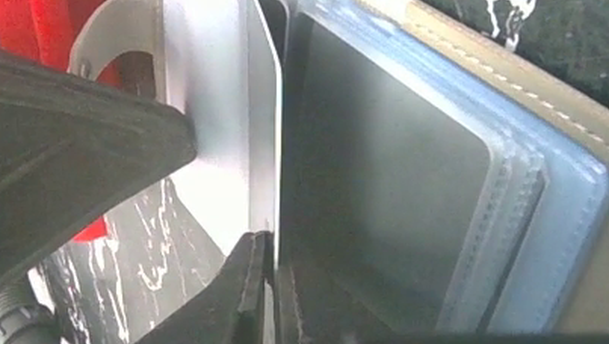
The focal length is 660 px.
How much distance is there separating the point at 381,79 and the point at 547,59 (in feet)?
0.095

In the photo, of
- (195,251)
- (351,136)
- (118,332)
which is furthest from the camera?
(118,332)

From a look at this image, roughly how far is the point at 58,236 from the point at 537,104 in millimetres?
126

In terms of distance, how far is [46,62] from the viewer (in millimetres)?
213

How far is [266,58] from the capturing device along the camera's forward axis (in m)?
0.143

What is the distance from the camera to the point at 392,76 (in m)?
0.115

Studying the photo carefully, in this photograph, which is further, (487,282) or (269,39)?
(269,39)

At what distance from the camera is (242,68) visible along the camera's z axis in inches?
6.13

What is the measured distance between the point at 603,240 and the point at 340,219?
0.056 metres

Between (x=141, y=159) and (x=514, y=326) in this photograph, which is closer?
(x=514, y=326)

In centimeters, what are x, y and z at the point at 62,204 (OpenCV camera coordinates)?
(-6.4, 0.9, 17.2)

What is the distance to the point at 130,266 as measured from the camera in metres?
0.316

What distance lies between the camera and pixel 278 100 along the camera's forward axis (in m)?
0.140

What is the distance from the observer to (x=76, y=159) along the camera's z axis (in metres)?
0.168

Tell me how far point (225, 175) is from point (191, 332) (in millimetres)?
95

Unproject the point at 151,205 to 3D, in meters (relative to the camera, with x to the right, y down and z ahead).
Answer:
(-0.063, 0.014, 0.267)

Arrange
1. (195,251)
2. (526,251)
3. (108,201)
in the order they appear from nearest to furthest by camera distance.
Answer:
(526,251) → (108,201) → (195,251)

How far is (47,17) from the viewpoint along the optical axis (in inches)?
8.12

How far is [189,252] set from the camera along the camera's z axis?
24.7 centimetres

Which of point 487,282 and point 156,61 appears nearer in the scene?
point 487,282

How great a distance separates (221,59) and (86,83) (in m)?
0.039

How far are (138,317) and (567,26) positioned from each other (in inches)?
11.19

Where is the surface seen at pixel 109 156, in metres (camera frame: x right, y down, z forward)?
(-0.052, -0.004, 0.174)
